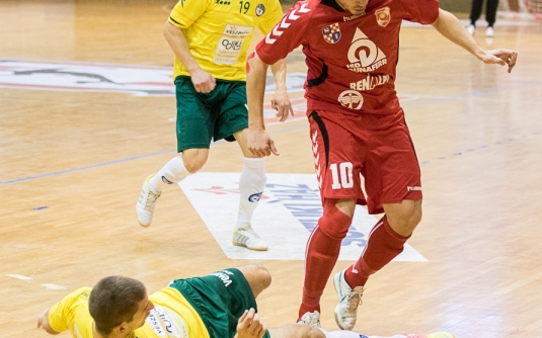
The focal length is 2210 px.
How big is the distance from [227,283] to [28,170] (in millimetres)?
8923

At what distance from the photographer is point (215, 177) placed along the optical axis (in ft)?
59.8

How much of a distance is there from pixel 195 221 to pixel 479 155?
5.82m

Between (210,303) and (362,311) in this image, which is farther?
(362,311)

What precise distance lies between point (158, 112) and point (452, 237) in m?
10.5

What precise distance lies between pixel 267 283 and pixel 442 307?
181 cm

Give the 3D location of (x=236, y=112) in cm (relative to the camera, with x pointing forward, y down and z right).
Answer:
(1419, -36, -22)

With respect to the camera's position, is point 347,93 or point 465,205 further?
point 465,205

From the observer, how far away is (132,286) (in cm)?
815

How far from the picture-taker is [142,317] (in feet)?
27.1

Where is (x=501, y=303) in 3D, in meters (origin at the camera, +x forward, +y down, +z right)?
(11.82, 0.72, 1.24)

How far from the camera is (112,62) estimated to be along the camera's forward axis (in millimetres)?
33238

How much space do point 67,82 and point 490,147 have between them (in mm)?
8966

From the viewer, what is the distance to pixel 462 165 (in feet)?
64.4

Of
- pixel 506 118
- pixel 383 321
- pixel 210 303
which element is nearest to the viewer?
pixel 210 303

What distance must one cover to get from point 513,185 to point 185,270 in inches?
228

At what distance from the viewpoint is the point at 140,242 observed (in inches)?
557

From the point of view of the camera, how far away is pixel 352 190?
10.3 m

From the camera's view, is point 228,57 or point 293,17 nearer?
point 293,17

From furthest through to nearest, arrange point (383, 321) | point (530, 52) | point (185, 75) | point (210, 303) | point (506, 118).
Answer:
point (530, 52), point (506, 118), point (185, 75), point (383, 321), point (210, 303)

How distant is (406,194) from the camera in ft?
34.2

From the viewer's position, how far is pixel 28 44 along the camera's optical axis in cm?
3691

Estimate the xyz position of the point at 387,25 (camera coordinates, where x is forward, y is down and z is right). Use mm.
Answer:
(10387, -674, 548)
